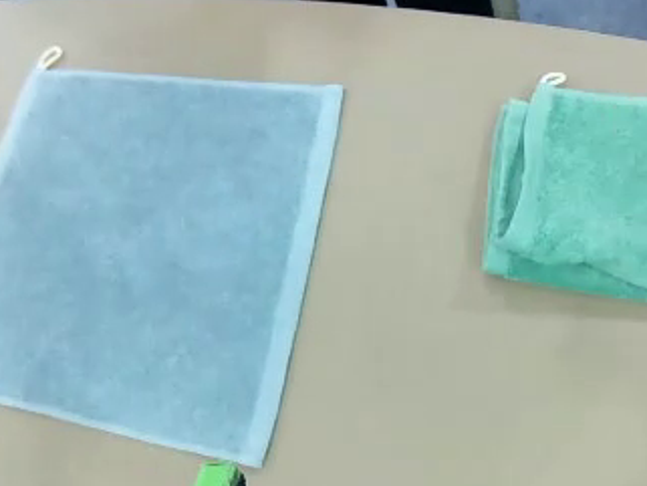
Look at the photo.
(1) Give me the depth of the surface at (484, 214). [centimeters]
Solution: 59.6 cm
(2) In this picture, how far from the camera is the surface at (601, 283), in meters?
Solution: 0.534 m
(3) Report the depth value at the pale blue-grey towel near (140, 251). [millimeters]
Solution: 631 mm
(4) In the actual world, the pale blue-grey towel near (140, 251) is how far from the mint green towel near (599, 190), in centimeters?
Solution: 39.1 cm
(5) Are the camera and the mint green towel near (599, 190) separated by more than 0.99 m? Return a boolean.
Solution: false
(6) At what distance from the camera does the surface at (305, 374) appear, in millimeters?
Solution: 565 mm
